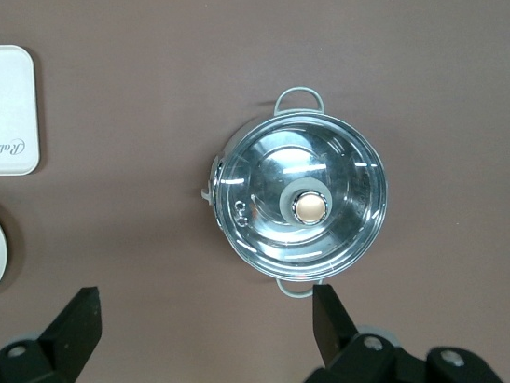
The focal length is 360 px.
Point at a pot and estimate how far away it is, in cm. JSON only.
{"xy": [296, 193], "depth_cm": 47.0}
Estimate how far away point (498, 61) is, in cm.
62.2
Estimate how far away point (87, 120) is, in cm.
62.5
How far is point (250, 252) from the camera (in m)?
0.533
